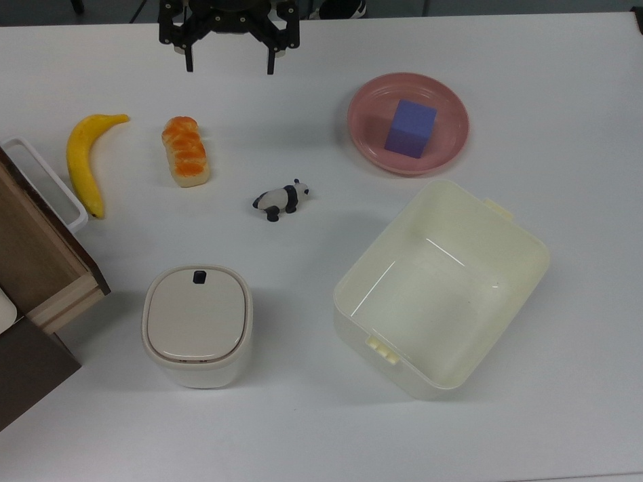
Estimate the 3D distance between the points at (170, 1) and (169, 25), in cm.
3.0
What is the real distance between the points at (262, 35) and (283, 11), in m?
0.034
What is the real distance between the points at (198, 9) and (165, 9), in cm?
3.3
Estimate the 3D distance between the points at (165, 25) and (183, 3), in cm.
3.1
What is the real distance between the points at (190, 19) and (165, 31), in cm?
3.1
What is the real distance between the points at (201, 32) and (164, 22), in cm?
3.8
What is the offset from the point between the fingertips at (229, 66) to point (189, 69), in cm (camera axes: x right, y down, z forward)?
-4.4, 0.8, -1.4
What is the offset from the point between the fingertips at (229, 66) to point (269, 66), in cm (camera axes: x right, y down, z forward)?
4.7, 0.4, -1.2
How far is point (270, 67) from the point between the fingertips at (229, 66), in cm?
4.9
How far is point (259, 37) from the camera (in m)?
0.641
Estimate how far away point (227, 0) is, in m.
0.570
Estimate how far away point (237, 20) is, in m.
0.626
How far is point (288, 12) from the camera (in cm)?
61.8
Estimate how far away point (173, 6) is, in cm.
60.5
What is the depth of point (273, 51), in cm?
67.1
